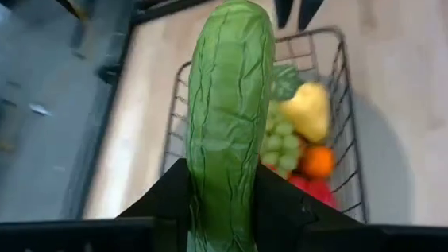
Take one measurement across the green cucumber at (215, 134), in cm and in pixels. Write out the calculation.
Real size ≈ 2.5 cm
Edges: (186, 132), (261, 138)
Size in the image = √((261 − 186)² + (138 − 132)²) = 75 px
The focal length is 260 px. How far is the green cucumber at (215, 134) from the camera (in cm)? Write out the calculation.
Distance from the camera = focal length × real size / size in the image = 260 × 2.5 / 75 = 8.7 cm
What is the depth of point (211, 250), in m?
0.087
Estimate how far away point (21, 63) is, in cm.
363.4
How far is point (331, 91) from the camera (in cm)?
40.8
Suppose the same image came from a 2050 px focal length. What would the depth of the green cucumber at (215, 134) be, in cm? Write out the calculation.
Distance from the camera = focal length × real size / size in the image = 2050 × 2.5 / 75 = 68.3 cm
